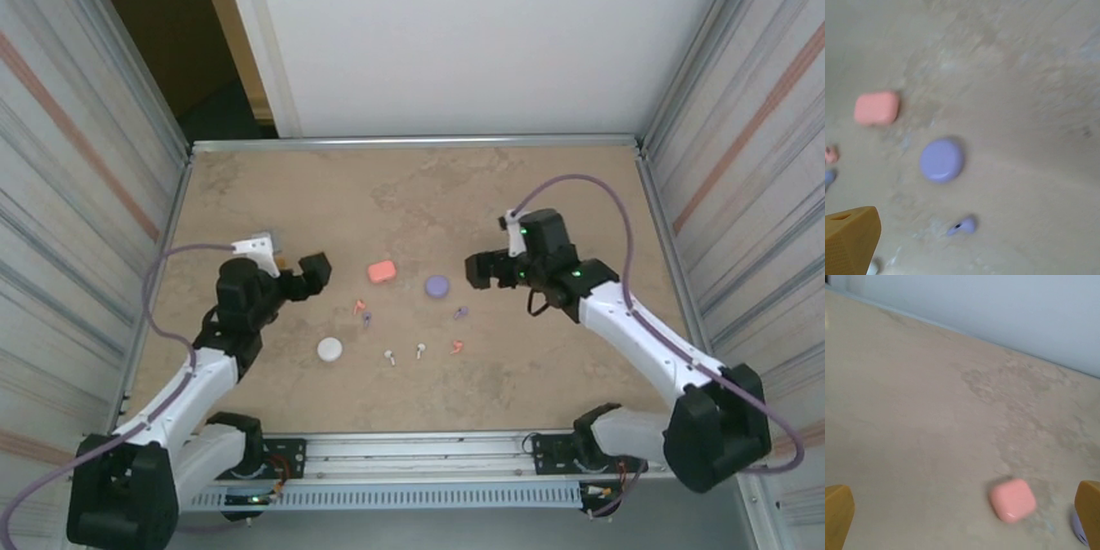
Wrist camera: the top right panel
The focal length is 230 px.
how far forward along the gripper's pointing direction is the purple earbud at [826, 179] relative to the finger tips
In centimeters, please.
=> Around 15.8 centimeters
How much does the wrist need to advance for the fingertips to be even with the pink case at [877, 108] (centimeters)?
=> Around 20.1 centimeters
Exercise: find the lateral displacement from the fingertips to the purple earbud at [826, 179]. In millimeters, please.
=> 212 millimeters to the left
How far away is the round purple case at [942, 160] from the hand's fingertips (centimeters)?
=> Around 16.4 centimeters
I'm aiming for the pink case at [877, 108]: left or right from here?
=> Left
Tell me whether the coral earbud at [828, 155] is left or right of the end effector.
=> Left
